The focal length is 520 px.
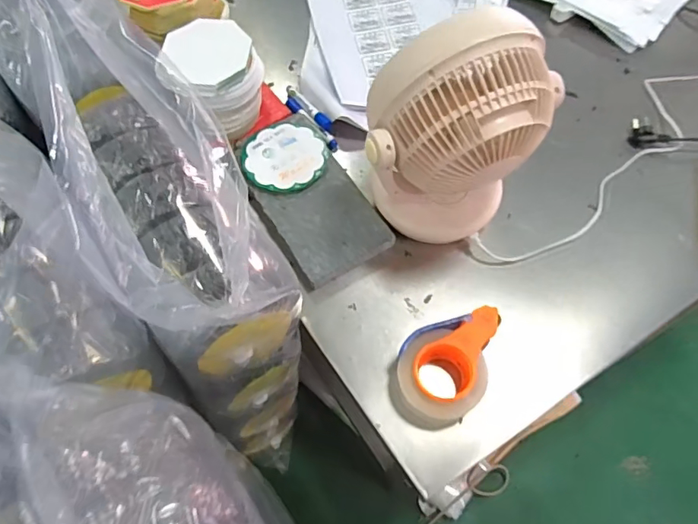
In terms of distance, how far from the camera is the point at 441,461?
0.711m

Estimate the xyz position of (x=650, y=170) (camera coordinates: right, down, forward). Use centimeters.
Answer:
(50.9, -15.2, 91.5)

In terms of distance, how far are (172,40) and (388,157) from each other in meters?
0.448

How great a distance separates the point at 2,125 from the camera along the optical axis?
807 millimetres

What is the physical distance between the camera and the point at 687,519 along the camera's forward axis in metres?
1.339

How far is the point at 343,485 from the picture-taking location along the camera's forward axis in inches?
50.66

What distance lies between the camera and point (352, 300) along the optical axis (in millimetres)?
796

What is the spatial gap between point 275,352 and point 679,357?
1.148 metres

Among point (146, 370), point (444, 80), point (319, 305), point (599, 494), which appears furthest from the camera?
point (599, 494)

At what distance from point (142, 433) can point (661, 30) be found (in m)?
1.157

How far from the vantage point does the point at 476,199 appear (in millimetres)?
801

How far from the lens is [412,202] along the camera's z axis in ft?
2.593

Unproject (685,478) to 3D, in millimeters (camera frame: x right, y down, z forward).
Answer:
(876, 568, 1359)

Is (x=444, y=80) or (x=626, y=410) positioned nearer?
(x=444, y=80)

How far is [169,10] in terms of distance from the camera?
0.890 meters

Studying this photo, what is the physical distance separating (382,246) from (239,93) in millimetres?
338

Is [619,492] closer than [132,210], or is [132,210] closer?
[132,210]

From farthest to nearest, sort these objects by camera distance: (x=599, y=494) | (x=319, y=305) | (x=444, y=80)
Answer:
(x=599, y=494) > (x=319, y=305) > (x=444, y=80)

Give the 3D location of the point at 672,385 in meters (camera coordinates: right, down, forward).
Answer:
(0.843, 0.327, 1.376)

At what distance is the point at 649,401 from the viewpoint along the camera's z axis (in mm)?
1353

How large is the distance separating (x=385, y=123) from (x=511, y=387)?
42.5 cm

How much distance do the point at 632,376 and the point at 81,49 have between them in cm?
140.2

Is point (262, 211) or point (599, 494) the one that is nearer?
point (262, 211)
